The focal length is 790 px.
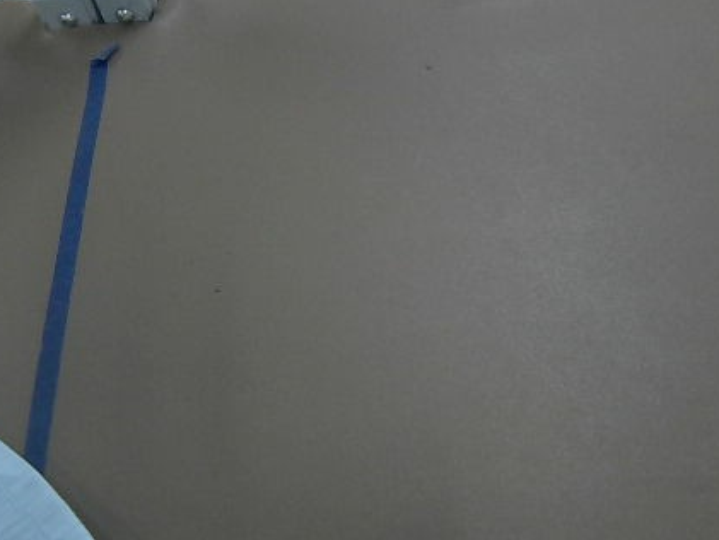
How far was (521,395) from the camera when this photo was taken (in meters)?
0.332

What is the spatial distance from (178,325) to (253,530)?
0.103 m

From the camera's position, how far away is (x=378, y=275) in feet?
1.213

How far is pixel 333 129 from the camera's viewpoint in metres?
0.422

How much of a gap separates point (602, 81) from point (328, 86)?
149 millimetres

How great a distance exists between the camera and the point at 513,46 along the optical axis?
1.465 ft

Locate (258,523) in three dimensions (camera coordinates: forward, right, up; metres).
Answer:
(0.309, -0.040, -0.100)

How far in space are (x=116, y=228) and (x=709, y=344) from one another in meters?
0.283

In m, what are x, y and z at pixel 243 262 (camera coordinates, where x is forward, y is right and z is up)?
(0.379, -0.055, 0.004)

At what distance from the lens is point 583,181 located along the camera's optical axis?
39.1 centimetres

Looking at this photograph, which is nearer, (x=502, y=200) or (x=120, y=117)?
(x=502, y=200)

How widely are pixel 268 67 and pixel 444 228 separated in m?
0.148

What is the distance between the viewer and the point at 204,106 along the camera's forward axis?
43.7cm

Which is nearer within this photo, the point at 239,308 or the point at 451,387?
the point at 451,387

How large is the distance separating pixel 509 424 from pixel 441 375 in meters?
0.036

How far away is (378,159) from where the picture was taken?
0.408 m

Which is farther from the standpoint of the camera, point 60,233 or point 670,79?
point 670,79

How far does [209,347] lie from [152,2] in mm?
224

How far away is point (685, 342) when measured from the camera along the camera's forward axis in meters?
0.339

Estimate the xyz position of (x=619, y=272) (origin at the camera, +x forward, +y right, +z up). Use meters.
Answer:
(0.361, 0.120, -0.001)

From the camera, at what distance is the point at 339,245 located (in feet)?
1.251

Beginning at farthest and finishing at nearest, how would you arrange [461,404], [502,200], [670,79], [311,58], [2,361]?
[311,58]
[670,79]
[502,200]
[2,361]
[461,404]

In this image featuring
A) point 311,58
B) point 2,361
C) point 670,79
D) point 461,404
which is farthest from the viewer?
point 311,58
